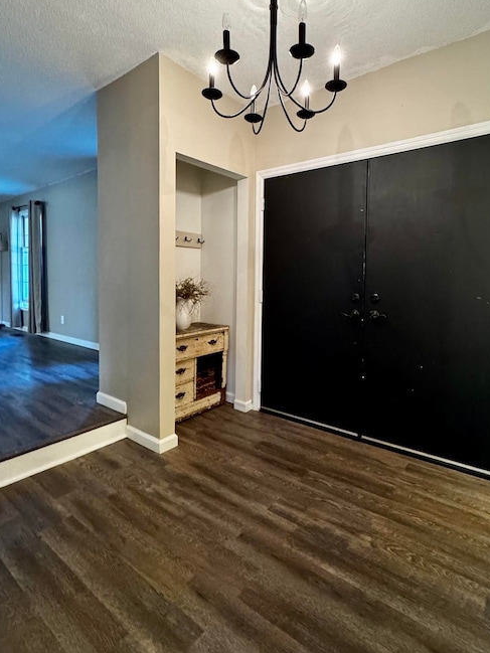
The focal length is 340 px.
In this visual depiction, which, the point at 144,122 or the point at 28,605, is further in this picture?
the point at 144,122

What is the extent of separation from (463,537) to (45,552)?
6.43 ft

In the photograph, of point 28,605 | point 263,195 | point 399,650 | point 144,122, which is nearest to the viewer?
point 399,650

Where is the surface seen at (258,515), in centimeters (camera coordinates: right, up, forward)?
(8, -98, 190)

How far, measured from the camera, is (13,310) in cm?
702

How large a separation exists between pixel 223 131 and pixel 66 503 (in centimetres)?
279

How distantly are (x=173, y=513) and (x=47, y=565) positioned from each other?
1.83 feet

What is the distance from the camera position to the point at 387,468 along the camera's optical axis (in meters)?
2.29

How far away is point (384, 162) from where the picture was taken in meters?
2.27

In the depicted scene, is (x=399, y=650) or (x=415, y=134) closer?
(x=399, y=650)

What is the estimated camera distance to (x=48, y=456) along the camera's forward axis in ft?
8.00

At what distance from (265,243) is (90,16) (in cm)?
188

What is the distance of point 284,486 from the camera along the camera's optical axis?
214 cm

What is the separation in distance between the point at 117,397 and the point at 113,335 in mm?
503

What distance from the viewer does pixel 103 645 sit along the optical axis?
1.31 metres

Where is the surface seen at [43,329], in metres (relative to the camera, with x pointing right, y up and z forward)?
(-3.43, 0.00, 6.20)

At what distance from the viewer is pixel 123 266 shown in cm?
271

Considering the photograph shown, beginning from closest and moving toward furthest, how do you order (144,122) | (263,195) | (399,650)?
(399,650), (144,122), (263,195)

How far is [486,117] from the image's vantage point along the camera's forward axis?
1.85 m

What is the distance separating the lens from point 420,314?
2.25m

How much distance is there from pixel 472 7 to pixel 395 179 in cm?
96

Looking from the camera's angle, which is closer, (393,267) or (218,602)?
(218,602)

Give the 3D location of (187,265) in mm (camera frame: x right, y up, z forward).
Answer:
(-567, 652, 3493)
